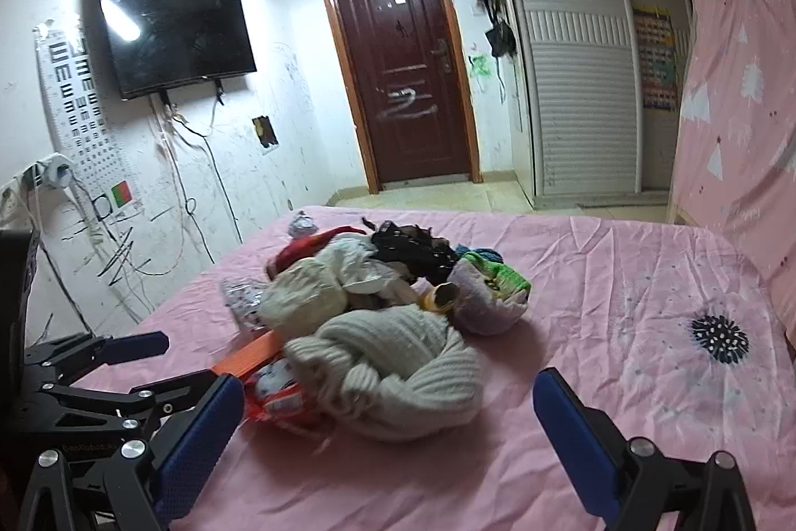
Estimate where the wall-mounted television is relative to the camera in 3D, returning x, y, z in meters with axes x forward, y left, z up. Answer: (0.929, 0.843, 0.989)
